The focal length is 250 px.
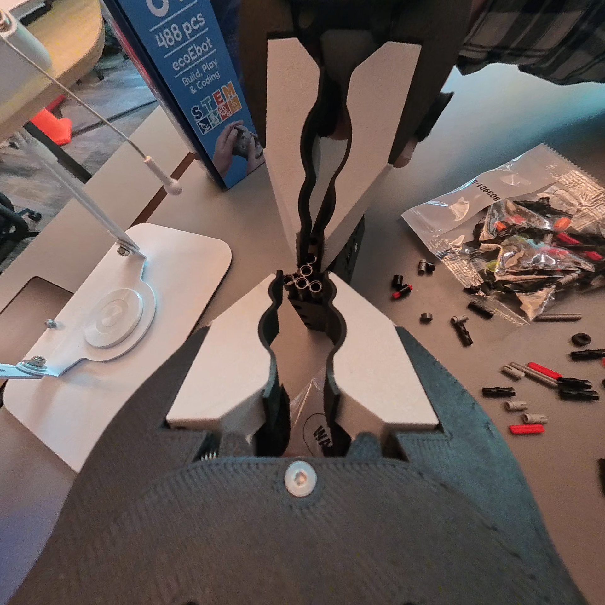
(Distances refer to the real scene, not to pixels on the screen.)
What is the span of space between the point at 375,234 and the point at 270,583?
229mm

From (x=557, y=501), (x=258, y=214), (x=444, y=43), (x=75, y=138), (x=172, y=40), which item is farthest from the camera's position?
(x=75, y=138)

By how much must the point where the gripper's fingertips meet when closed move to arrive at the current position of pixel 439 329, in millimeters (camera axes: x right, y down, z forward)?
(98, 35, 30)

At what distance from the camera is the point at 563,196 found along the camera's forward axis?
19.2cm

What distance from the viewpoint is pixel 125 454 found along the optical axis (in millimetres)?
57

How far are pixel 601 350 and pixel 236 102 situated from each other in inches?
13.42

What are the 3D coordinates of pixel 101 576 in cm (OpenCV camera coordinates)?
(-3.0, 4.1, 3.8)

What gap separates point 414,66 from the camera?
0.10 m

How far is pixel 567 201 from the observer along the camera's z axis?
7.45 inches

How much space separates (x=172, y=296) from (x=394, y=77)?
23.7 cm

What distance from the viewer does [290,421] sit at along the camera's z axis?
0.506 feet

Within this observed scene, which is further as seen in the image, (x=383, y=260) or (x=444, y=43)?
(x=383, y=260)

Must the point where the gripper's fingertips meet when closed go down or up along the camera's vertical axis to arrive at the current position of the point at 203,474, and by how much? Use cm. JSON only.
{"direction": "down", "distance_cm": 4.9}

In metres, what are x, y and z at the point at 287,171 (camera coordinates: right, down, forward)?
(-0.007, -0.065, 0.126)

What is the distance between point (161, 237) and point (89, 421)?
0.632 ft

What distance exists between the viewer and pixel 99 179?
39.1 cm

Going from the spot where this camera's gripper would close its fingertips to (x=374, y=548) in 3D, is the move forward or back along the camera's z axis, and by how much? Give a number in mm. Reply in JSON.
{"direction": "back", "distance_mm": 111}

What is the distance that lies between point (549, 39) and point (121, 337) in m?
0.39

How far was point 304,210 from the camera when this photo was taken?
5.35 inches

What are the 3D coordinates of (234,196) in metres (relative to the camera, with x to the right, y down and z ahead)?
(-0.080, -0.125, 0.299)

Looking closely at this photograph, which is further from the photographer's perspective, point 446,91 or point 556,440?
point 446,91

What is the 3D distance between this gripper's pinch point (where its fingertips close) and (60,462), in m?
0.25

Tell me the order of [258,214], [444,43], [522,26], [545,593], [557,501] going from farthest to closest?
[258,214]
[522,26]
[557,501]
[444,43]
[545,593]

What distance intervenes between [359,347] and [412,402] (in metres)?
0.02

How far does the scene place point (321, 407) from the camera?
15.1 centimetres

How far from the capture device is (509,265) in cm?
17.6
